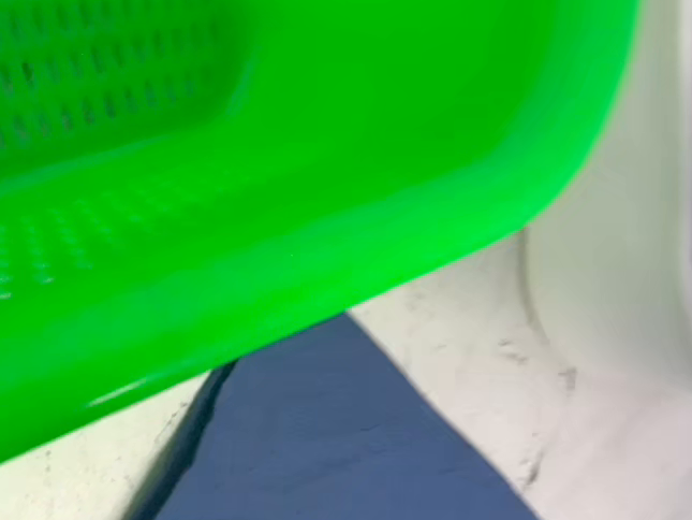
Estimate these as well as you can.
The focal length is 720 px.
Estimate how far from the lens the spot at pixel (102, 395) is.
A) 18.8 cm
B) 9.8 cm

B

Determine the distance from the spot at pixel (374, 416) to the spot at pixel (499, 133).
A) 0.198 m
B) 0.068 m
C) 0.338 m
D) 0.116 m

D

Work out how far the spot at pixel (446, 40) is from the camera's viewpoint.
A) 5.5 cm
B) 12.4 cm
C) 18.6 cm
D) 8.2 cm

C

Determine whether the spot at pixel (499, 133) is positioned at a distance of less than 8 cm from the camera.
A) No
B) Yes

A

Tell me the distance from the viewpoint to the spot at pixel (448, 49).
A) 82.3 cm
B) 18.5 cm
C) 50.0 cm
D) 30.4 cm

B

